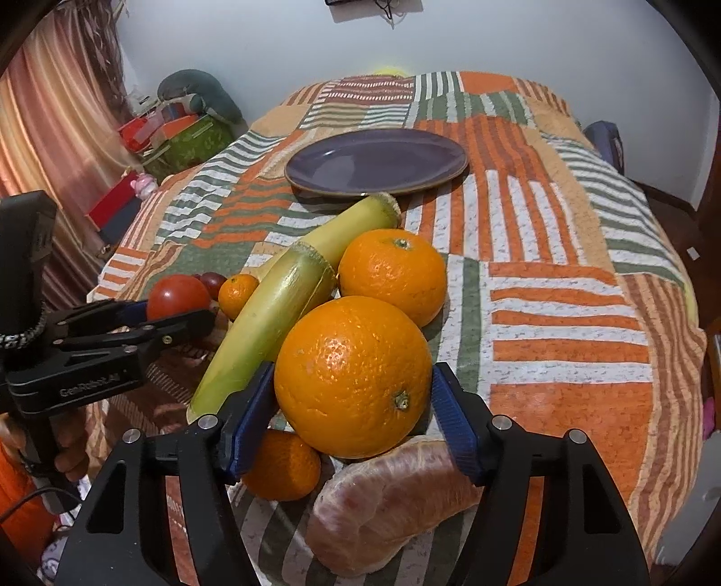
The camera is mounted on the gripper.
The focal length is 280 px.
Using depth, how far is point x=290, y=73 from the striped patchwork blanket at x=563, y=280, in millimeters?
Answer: About 1547 mm apart.
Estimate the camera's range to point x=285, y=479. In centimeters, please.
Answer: 9.2 cm or so.
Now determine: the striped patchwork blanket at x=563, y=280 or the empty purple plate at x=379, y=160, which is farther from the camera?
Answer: I think the empty purple plate.
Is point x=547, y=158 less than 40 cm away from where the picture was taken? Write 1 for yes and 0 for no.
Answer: 1
